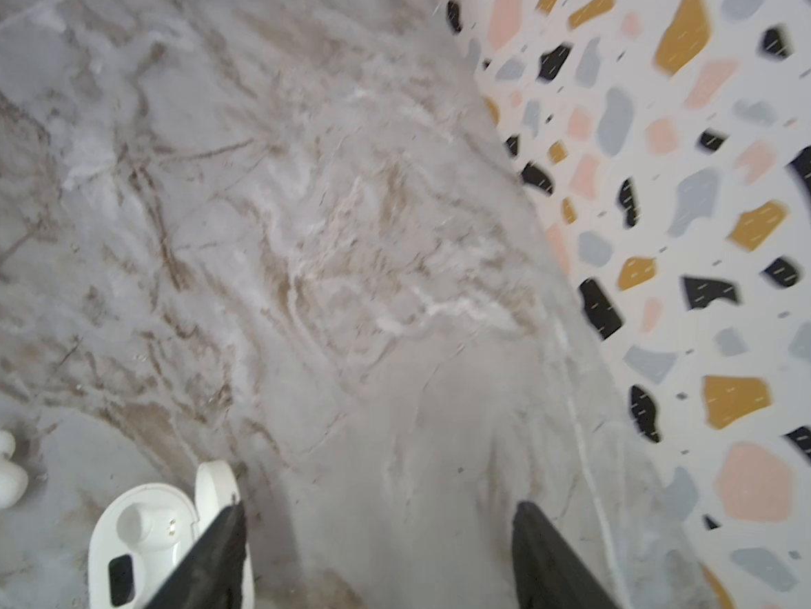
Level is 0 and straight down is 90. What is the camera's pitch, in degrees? 47
